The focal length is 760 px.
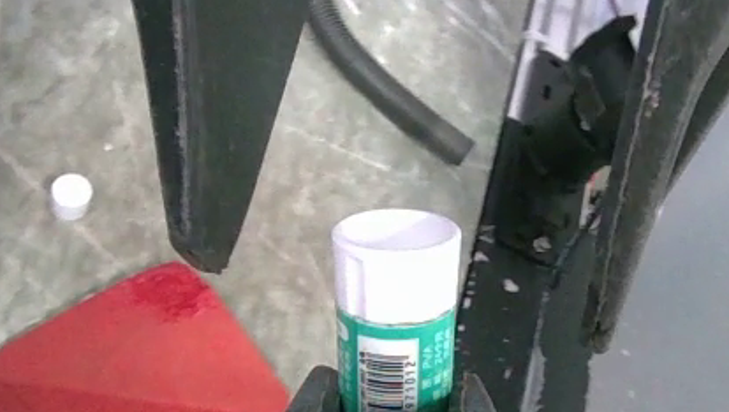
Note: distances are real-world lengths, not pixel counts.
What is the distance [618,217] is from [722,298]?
0.618m

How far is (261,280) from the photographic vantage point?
0.488 m

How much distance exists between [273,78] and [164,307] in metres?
0.316

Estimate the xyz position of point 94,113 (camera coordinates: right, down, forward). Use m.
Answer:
(-0.164, -0.055, 0.492)

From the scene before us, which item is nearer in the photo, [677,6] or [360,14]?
[677,6]

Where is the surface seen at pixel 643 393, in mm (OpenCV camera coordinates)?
(221, 147, 570)

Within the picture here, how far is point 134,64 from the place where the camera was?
0.519m

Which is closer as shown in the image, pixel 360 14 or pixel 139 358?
pixel 139 358

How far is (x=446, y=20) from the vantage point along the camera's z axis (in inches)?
25.66

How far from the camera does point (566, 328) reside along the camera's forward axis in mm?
563

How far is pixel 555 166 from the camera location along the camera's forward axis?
0.597 m

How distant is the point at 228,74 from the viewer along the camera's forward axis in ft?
0.428

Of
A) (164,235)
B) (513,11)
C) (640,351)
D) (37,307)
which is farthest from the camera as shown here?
(513,11)

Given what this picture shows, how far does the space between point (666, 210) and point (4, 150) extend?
0.519m

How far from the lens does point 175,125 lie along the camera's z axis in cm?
12.3

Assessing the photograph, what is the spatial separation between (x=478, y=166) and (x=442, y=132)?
1.96 inches

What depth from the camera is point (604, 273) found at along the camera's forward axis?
0.110 metres

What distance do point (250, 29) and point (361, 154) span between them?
1.384 ft

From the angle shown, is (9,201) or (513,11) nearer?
(9,201)

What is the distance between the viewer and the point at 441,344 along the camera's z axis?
0.389 feet

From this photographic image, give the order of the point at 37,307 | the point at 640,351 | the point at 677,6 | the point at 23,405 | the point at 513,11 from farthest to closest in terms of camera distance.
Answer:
the point at 513,11, the point at 640,351, the point at 37,307, the point at 23,405, the point at 677,6

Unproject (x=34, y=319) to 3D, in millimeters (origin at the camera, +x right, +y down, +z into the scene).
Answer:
(-179, 63, 428)

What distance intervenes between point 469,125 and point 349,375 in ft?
1.670
